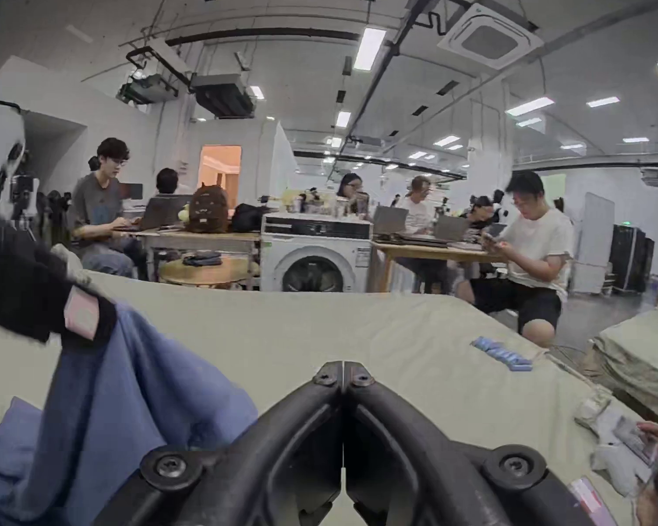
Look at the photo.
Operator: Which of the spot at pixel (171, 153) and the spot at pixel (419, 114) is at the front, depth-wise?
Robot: spot at pixel (171, 153)
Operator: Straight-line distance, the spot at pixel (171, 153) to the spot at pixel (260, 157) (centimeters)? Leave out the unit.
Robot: 218
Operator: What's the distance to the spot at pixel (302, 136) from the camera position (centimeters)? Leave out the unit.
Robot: 698
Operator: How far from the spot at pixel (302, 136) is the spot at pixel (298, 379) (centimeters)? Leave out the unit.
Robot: 775
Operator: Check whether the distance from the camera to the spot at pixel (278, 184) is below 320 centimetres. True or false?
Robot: false
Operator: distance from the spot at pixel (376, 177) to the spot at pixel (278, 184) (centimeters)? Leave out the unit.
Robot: 301
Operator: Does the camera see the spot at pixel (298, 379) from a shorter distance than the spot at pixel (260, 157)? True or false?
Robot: true
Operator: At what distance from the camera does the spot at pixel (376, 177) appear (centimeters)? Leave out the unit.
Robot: 729
